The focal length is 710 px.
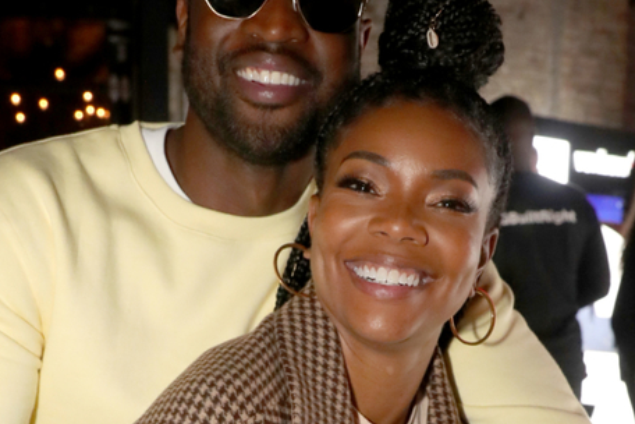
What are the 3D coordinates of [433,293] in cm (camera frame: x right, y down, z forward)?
(20, 14, 121)

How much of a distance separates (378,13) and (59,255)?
18.8ft

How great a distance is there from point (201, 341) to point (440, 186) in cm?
51

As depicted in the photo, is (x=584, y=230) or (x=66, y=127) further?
(x=66, y=127)

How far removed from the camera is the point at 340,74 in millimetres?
1453

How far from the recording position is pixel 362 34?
5.06ft

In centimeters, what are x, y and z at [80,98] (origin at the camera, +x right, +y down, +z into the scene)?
(-207, -99, 620)

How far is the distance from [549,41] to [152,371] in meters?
6.61

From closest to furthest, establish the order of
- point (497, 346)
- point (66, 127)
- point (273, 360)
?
point (273, 360) → point (497, 346) → point (66, 127)

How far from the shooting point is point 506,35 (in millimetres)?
6877

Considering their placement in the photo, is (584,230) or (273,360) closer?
(273,360)

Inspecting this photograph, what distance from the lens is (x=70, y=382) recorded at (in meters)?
1.22

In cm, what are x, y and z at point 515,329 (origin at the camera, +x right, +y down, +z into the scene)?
(40, 24, 143)

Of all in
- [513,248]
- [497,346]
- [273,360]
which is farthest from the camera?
[513,248]

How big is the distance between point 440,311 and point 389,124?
0.34m

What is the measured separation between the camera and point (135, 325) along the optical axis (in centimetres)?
125

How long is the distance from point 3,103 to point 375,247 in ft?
18.5

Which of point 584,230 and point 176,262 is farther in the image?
point 584,230

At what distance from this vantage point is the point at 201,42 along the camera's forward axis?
57.2 inches

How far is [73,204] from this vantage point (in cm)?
125

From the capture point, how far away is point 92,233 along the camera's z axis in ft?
4.06

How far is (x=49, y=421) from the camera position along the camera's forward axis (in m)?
1.24

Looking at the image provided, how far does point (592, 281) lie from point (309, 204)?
7.73ft
